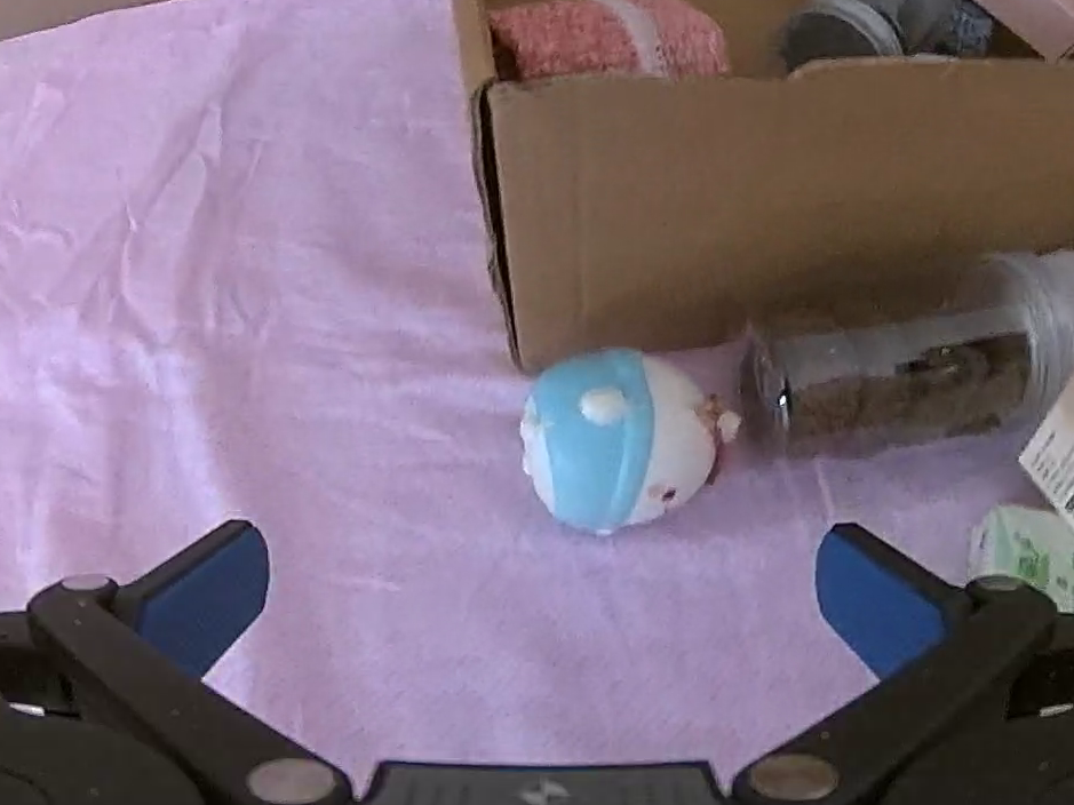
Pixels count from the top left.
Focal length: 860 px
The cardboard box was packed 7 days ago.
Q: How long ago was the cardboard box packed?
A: 7 days ago
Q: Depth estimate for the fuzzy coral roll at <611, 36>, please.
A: 29.6cm.
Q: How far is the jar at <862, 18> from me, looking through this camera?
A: Roughly 27.6cm from the viewpoint.
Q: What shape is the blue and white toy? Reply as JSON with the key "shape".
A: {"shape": "rounded, egg-like"}
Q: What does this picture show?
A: A black and blue gripper reaches over a pink cloth where a small toy lies near a clear container and an open box.
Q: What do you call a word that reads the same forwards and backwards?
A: A palindrome
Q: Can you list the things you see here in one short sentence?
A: There is a rounded blue and white toy, a clear container, a cardboard box holding some items, small cartons, a pink cloth and a gripper.
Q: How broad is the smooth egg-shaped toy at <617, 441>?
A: Maybe 4.8cm.
